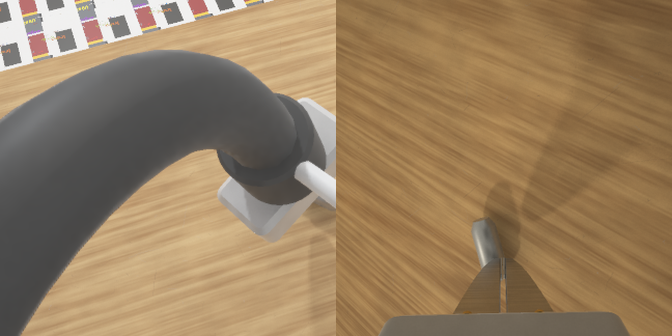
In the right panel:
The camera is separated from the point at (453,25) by 7.7 inches.
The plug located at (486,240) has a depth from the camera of 7.0 inches.
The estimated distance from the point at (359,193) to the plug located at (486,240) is 6.7 inches.
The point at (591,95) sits 6.4 inches from the camera.
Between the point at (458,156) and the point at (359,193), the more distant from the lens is the point at (359,193).
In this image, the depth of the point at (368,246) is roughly 10.1 inches.
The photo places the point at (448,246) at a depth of 8.5 inches.
